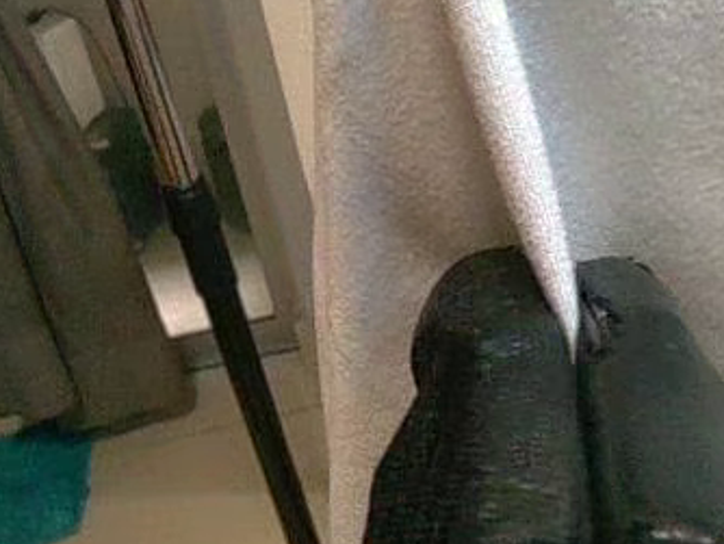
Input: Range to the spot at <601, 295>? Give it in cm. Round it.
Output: approx. 7cm
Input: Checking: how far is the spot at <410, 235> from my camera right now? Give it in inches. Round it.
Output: approx. 4in
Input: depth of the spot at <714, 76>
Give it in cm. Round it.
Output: approx. 8cm
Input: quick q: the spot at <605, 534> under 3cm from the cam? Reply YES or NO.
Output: NO
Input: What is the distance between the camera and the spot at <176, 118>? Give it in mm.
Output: approx. 555mm
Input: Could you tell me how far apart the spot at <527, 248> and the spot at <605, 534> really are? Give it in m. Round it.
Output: approx. 0.03m
